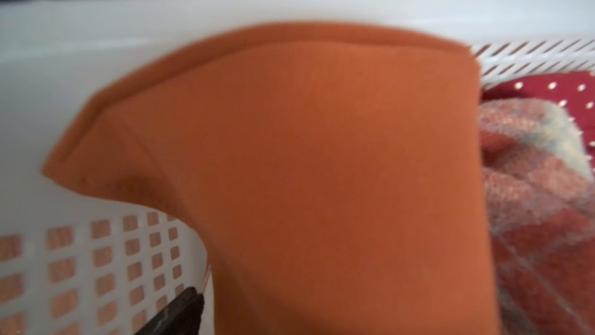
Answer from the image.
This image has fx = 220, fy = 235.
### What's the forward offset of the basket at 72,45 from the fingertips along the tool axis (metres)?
Around 0.006 metres forward.

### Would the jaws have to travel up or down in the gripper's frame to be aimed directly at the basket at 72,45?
Shift up.

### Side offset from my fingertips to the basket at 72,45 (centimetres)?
6.5 centimetres left, approximately.

